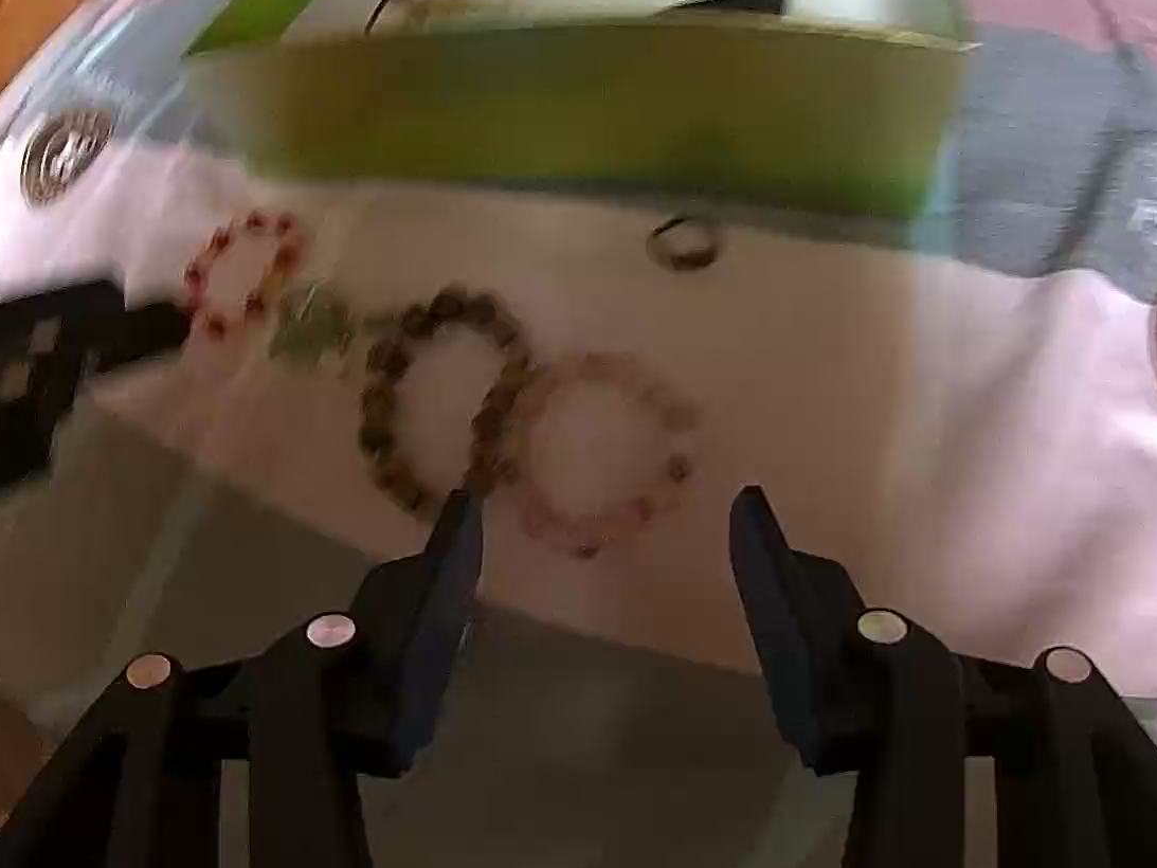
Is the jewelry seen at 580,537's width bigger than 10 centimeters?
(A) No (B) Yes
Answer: (A) No
